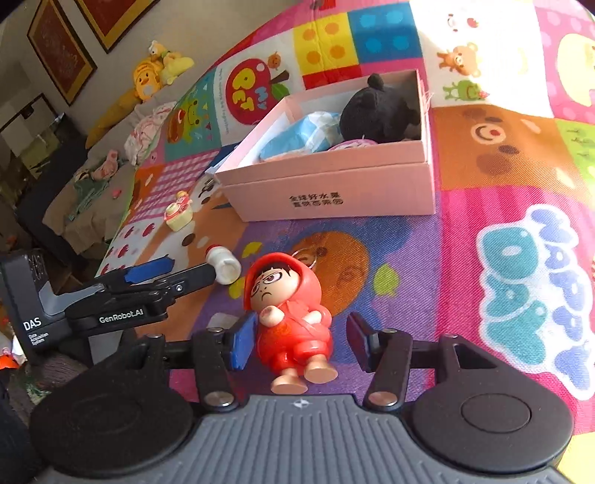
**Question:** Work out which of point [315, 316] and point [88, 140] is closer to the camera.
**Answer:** point [315, 316]

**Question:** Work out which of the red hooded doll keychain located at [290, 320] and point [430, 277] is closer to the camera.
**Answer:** red hooded doll keychain located at [290, 320]

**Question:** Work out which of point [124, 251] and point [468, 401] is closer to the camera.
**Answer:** point [468, 401]

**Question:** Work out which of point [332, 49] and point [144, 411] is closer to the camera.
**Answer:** point [144, 411]

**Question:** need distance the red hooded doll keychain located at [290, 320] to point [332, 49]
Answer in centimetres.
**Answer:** 41.1

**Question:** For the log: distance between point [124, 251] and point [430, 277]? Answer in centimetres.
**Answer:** 46.7

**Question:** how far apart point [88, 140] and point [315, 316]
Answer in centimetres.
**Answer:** 242.5

